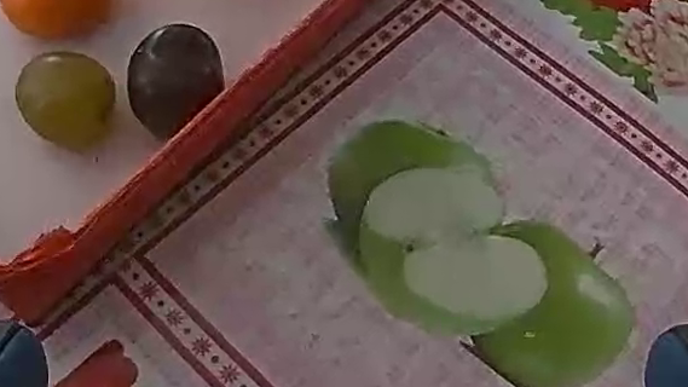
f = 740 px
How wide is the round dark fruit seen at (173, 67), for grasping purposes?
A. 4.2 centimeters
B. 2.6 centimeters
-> B. 2.6 centimeters
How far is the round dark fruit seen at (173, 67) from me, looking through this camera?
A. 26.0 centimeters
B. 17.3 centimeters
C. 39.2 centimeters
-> B. 17.3 centimeters
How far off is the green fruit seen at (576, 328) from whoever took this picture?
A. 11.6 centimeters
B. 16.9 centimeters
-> B. 16.9 centimeters
